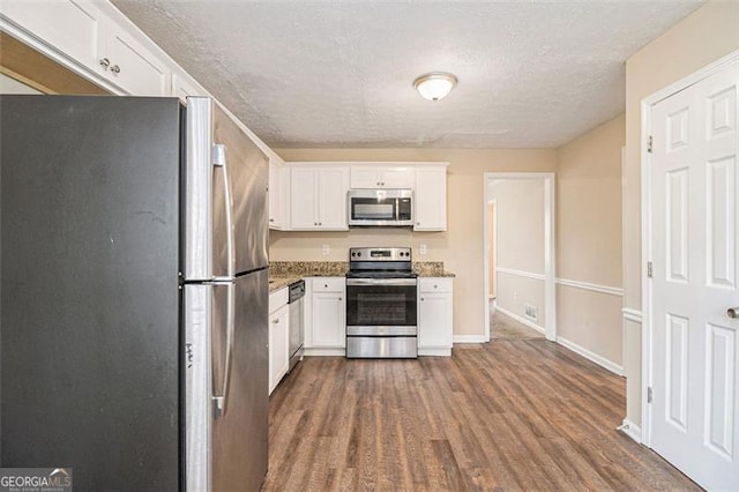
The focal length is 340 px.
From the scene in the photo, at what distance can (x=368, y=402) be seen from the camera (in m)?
2.71

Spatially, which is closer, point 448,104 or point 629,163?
point 629,163

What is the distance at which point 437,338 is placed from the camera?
150 inches

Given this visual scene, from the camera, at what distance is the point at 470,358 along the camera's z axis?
3762 mm

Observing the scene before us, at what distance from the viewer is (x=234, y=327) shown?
1.30m

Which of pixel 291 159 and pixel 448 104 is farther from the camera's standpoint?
pixel 291 159

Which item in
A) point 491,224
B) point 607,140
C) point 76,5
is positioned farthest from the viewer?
point 491,224

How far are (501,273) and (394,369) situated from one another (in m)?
3.70

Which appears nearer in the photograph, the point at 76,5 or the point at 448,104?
the point at 76,5

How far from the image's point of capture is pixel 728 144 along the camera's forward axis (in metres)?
1.61

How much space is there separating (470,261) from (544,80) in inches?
91.3

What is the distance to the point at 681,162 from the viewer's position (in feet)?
6.11

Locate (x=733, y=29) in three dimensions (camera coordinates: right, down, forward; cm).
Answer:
(172, -102, 160)

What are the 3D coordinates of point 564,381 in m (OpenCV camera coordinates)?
(1.78, 1.24, 3.10)

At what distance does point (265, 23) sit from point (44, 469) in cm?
214

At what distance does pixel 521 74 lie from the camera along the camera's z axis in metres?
2.44

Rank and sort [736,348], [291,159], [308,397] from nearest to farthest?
[736,348], [308,397], [291,159]

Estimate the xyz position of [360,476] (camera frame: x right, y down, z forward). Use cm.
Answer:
(-5, 125, 183)

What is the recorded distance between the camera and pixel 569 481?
1796 mm

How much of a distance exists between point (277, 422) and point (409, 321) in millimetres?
1783

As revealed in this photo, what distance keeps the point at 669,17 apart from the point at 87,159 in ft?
9.20

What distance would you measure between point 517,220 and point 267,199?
15.5 feet

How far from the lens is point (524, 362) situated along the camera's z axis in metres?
3.63
